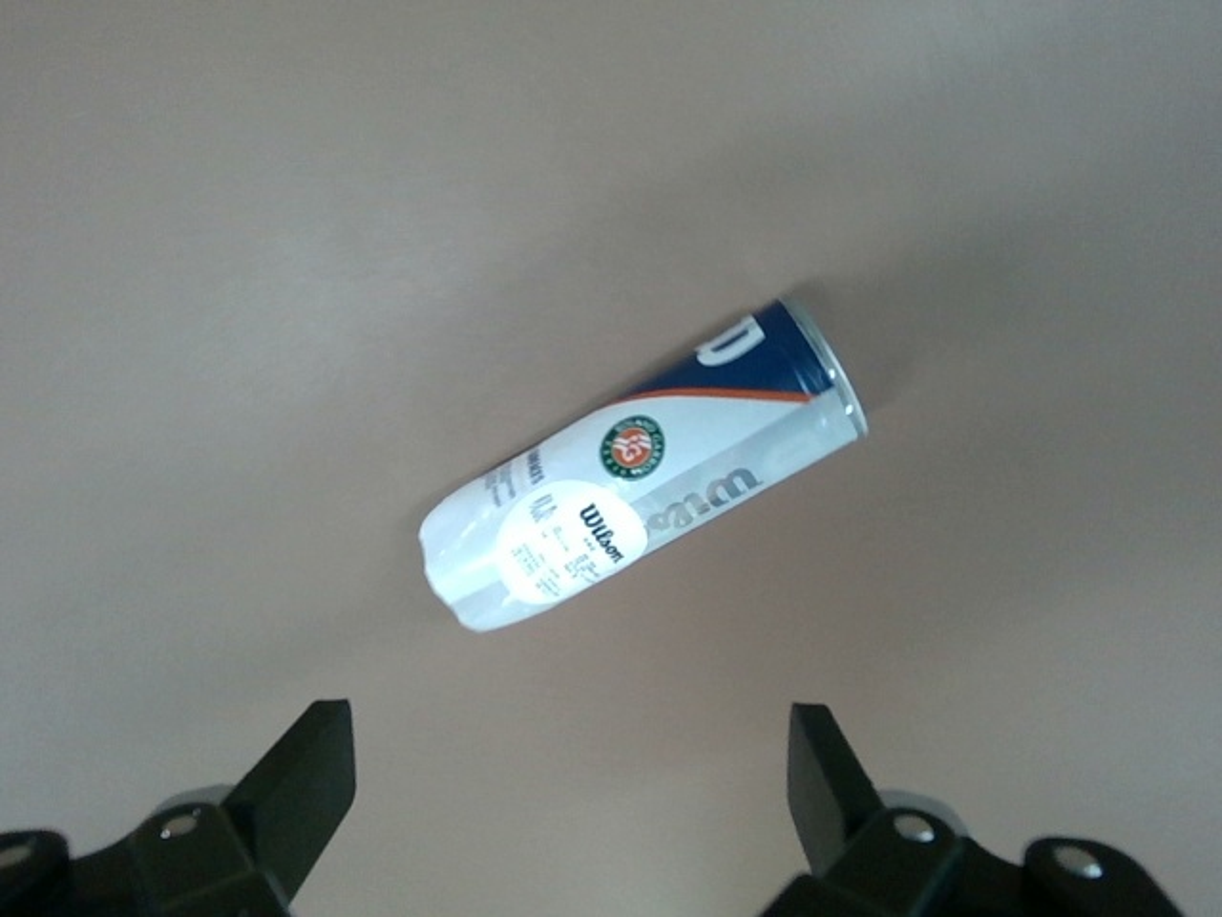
What would you say the width of the can at pixel (760, 402) is in inches? Return JSON. Answer: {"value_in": 2.7}
If you measured the can at pixel (760, 402) with a tape, what would you get along its longest side in inches? Return JSON. Answer: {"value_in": 8.2}
At what distance from the camera does the can at pixel (760, 402) appear in inches? Return JSON. Answer: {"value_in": 12.6}
Work out how far the blue label at pixel (760, 358) is from the camera's viewpoint. (Unit: inches) Return JSON. Answer: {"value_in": 12.7}
